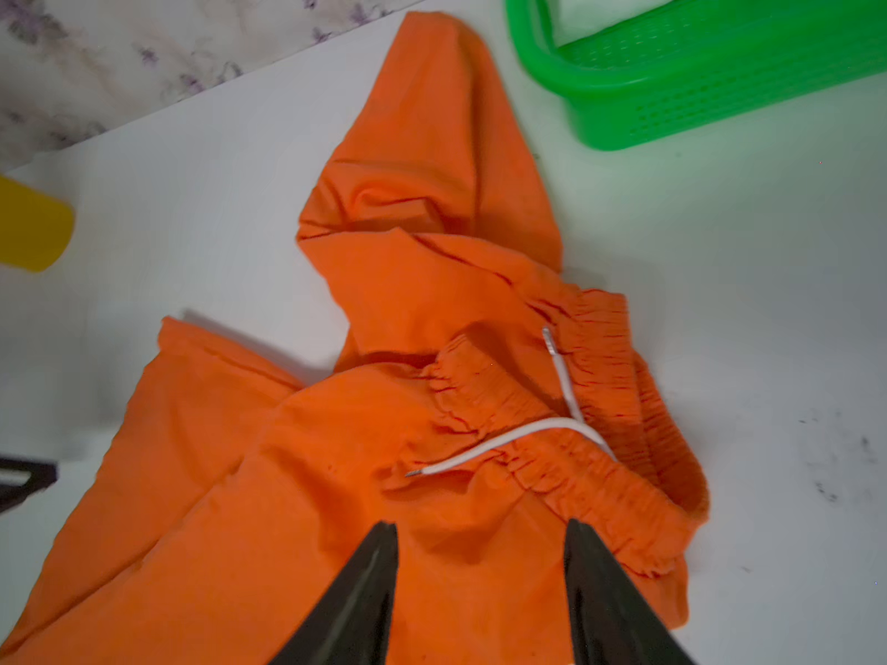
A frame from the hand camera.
does the gripper need to shift left to line up with the white drawstring near <553, 423>
(yes/no)
No.

The gripper needs to line up with the green perforated plastic basket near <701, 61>; what side-to-side move does that take, in meters? Tell me briefly.
0.118 meters right, approximately.

In the wrist image, what vertical offset does the green perforated plastic basket have from the end effector's pointing axis, in meters? Tell me briefly.
A correction of 0.118 meters up.

How far to go forward till I'm level with the green perforated plastic basket, in meters? Tell me briefly.
That'd be 0.170 meters.

please estimate depth for the white drawstring near <553, 423>
[meters] Tell me briefly.
Roughly 0.203 meters.

